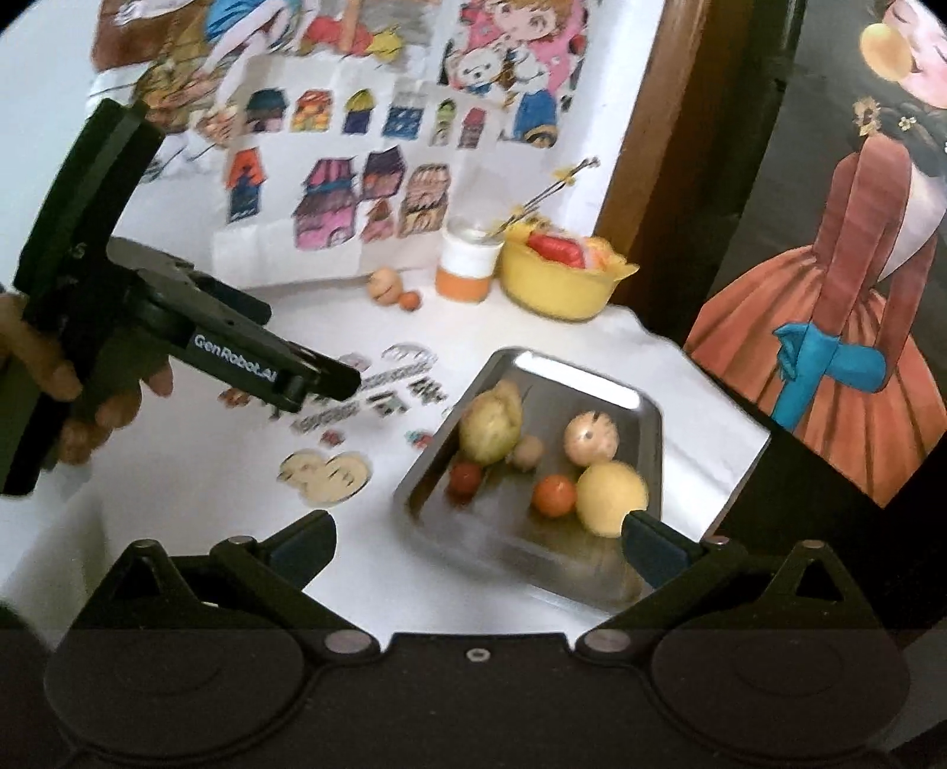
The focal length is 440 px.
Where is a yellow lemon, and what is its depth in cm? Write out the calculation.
Pixel: (611, 497)
Edges: (582, 524), (635, 470)
Size in the image = √((635 - 582)² + (524 - 470)²) = 76 px
Real size ≈ 6.0 cm
Depth = focal length · real size / size in the image = 440 · 6.0 / 76 = 34.7 cm
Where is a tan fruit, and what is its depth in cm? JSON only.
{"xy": [385, 283], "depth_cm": 53.9}
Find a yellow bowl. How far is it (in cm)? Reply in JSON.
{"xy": [556, 290], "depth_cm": 59.1}
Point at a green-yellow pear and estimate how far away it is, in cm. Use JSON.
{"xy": [490, 428], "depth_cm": 35.9}
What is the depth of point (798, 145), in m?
0.55
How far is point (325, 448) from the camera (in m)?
0.35
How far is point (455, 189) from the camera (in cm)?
56.2
